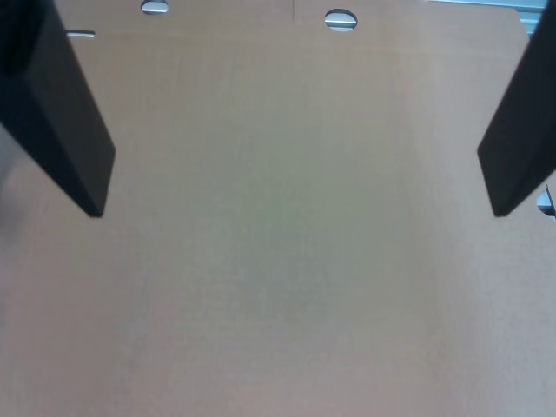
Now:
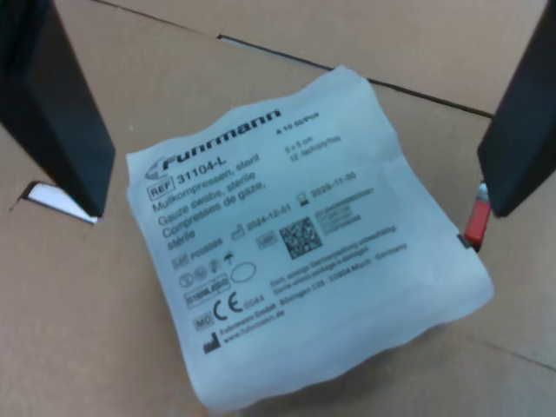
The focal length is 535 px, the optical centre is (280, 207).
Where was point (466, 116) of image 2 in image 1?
out of view
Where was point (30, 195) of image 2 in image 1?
out of view
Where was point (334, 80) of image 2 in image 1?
out of view
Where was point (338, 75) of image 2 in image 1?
out of view
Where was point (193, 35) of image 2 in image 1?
out of view
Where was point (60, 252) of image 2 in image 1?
out of view
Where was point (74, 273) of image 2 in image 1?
out of view
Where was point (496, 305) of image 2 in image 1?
out of view
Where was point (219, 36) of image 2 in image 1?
out of view
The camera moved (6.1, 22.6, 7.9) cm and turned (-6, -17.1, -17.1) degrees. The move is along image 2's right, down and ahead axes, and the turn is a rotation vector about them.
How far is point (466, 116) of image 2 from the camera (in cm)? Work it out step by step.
In image 1: out of view, so can't triangulate
Depth ≈ 18.0 cm
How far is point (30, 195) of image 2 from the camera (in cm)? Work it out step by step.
In image 1: out of view, so can't triangulate
Depth ≈ 17.0 cm
